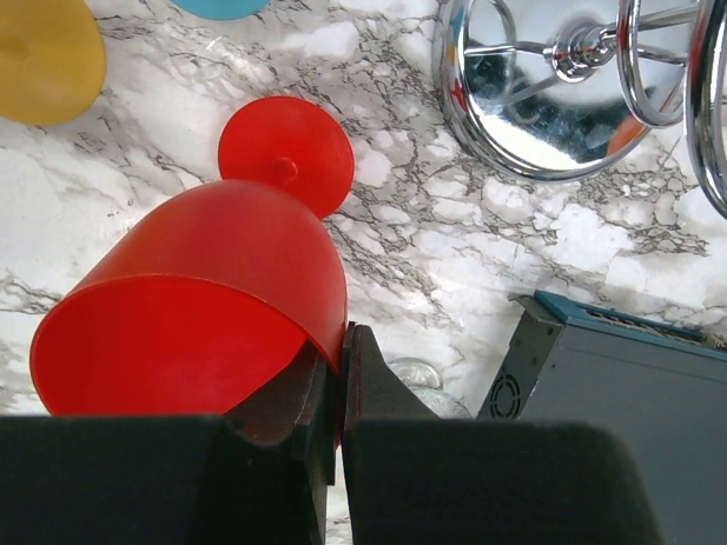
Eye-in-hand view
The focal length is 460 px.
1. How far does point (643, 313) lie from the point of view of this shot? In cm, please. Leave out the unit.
34.5
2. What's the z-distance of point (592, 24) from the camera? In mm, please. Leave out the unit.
242
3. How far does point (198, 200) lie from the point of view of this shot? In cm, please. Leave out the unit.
13.2
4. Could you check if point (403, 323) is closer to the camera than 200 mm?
no
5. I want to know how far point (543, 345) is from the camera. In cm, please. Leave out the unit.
30.0
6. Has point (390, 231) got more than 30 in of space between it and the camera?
no
